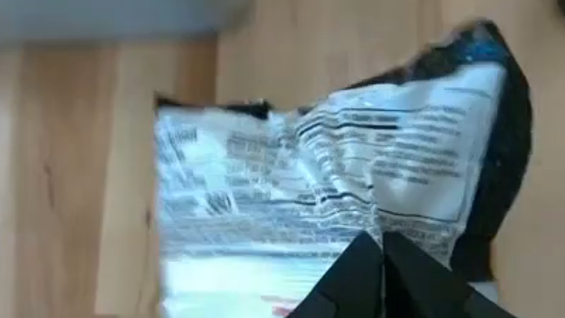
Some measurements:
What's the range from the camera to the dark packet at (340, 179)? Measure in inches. around 4.7 in
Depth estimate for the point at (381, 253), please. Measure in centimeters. around 9.0 cm
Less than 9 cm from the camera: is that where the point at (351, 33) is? no
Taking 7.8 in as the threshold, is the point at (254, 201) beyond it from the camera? no
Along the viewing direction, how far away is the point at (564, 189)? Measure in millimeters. around 173 mm
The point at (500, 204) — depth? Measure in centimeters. around 11.3 cm
